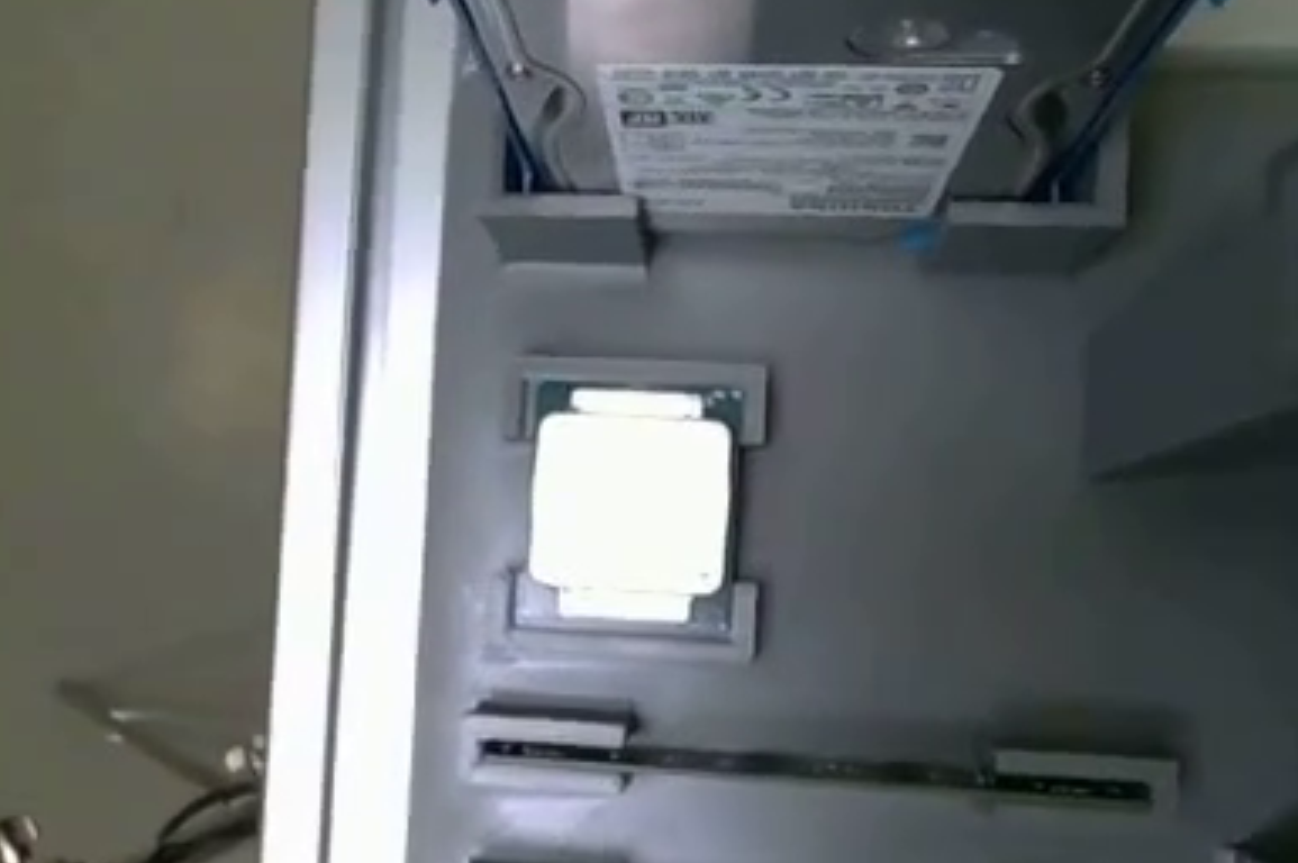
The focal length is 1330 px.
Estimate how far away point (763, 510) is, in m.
0.29
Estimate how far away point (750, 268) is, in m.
0.29
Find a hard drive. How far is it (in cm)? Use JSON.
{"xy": [733, 32], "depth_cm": 18.8}
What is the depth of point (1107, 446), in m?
0.27
